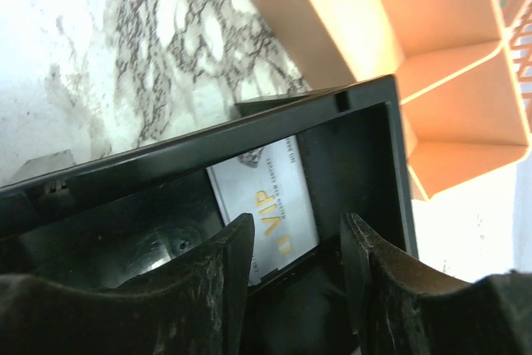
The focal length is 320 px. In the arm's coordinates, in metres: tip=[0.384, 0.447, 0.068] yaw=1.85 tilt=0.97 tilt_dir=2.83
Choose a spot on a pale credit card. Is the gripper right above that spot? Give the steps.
Pale credit card: pixel (258, 180)
Spot straight below the gripper: (252, 205)
Gap right in the picture ~ 0.004 m
Gap up in the picture ~ 0.013 m
Picture right, in the arm's axes = (cos(yaw), sin(yaw)) = (cos(1.85), sin(1.85)) = (-0.276, 0.961)
Picture up, in the arm's axes = (-sin(yaw), cos(yaw)) = (-0.961, -0.276)
Move = gap right * picture right + gap up * picture up = 0.004 * (-0.276, 0.961) + 0.013 * (-0.961, -0.276) = (-0.014, 0.000) m
New position = tip + move = (0.384, 0.447) + (-0.014, 0.000) = (0.370, 0.447) m
Length of the move = sqrt((-0.014)**2 + 0.000**2) = 0.014 m
Lined up (within 0.02 m)? 0.014 < 0.02, so yes
